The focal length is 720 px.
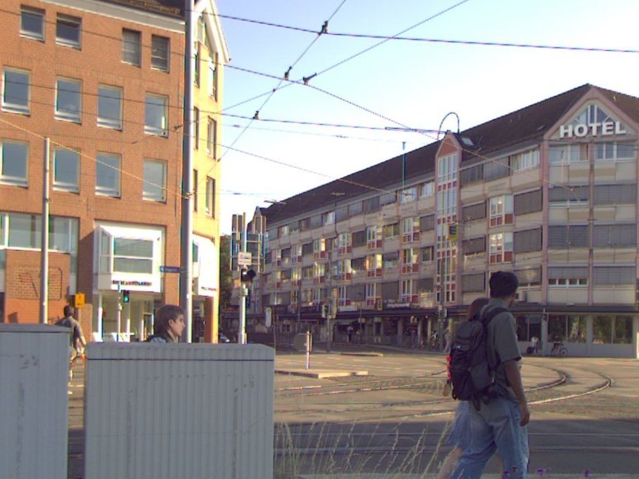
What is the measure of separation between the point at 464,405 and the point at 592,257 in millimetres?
53804

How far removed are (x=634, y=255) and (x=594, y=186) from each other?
5.79 meters

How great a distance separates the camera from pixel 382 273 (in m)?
76.9

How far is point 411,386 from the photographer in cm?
1695

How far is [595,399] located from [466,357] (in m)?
11.1

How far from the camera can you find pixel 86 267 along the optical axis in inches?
1354

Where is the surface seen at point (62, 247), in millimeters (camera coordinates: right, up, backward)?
(-12310, -390, -33974)

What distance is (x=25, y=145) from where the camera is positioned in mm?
33534

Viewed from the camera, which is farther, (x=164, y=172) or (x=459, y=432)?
(x=164, y=172)

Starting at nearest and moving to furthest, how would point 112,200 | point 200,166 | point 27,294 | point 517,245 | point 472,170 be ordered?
point 27,294, point 112,200, point 200,166, point 517,245, point 472,170

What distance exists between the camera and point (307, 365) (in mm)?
21980

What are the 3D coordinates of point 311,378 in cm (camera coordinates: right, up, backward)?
(-23, -360, -1905)

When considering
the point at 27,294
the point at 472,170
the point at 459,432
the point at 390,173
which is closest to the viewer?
the point at 459,432

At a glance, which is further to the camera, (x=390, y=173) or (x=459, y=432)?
(x=390, y=173)

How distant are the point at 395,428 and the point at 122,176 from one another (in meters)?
28.7

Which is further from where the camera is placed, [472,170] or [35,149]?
[472,170]

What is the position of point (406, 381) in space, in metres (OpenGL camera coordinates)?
(2.18, -3.49, -18.05)

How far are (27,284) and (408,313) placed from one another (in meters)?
44.2

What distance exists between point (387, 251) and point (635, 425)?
6550 cm

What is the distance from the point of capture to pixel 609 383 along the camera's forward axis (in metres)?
19.6

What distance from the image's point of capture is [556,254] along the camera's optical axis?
5595 centimetres

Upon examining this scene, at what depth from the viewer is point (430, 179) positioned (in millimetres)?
69675

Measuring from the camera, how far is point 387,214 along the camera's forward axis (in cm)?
7662
